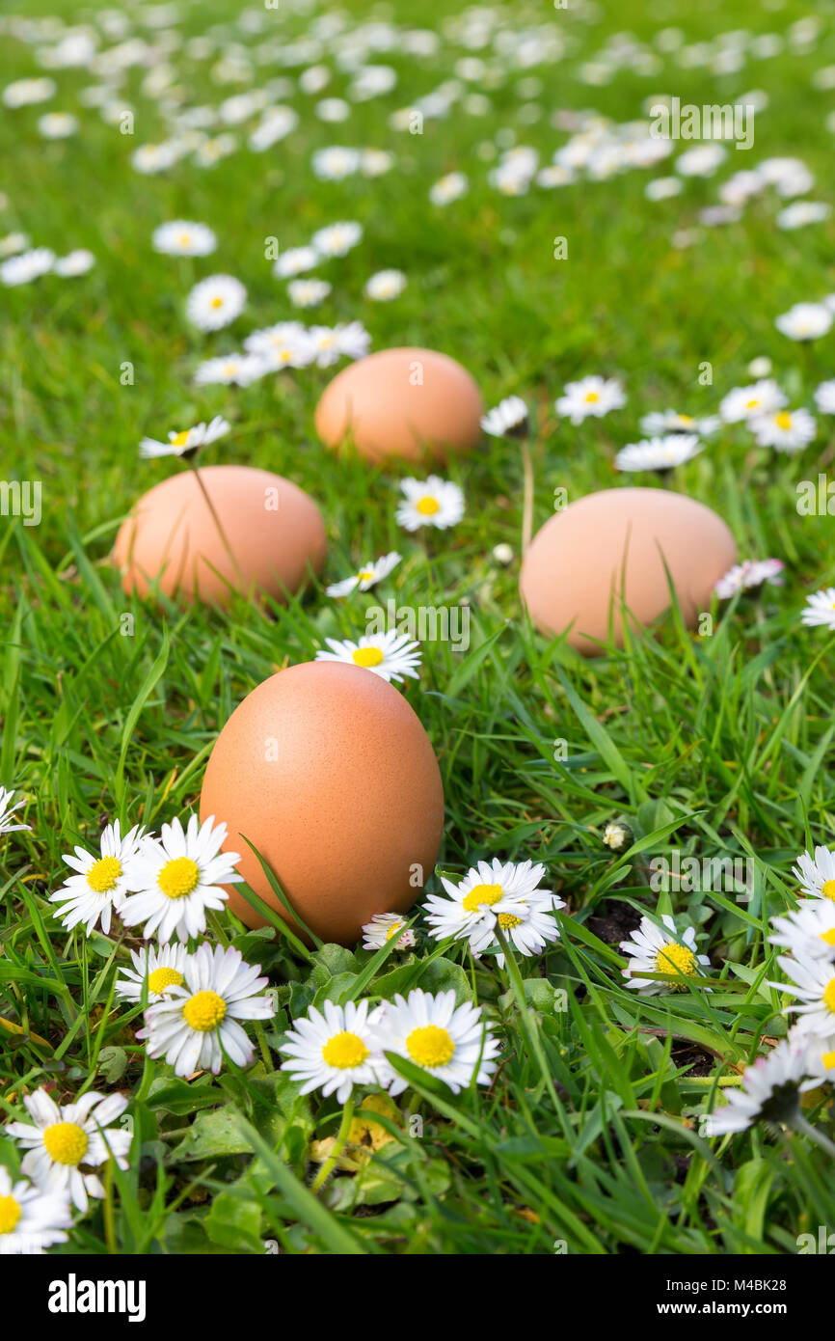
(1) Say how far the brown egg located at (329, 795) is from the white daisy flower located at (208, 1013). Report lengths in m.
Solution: 0.044
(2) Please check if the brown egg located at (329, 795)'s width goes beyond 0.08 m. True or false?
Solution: false
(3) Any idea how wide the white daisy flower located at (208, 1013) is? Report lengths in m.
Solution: 0.022
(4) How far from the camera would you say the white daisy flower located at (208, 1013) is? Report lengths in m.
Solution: 0.272
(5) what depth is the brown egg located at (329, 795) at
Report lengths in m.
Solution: 0.288
